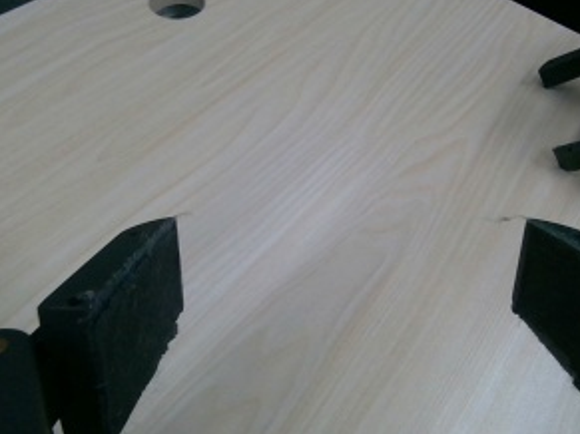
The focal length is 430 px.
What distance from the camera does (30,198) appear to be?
11.01 inches

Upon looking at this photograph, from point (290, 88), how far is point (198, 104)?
0.07 metres

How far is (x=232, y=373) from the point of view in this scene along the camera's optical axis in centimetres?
23.2

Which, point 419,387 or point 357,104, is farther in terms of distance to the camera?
point 357,104

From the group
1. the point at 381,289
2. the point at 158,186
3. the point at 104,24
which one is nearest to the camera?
the point at 381,289

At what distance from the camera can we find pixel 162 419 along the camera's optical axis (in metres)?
0.22

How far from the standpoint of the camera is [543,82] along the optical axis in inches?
14.61

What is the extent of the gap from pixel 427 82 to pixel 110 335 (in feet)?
1.16

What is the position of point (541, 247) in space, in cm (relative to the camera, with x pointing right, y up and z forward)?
(5.1, -0.6, 8.6)

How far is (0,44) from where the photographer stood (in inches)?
13.76

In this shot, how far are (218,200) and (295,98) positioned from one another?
111 mm

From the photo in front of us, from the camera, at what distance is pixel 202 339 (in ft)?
0.79

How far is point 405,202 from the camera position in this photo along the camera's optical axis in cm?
29.6

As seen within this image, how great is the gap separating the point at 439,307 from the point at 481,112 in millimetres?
180

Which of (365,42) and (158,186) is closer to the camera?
(158,186)

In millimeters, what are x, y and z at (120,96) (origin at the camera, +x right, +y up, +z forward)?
(-126, 90, 329)

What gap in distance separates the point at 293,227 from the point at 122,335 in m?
0.21

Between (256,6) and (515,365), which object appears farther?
(256,6)

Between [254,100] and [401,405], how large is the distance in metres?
0.23

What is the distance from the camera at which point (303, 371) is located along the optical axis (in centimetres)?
23.5

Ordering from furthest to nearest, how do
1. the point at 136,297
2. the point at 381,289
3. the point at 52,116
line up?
the point at 52,116
the point at 381,289
the point at 136,297

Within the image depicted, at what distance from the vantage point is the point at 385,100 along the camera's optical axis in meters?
0.35

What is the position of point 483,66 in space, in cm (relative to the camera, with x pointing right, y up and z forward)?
(17.3, 13.5, 37.7)
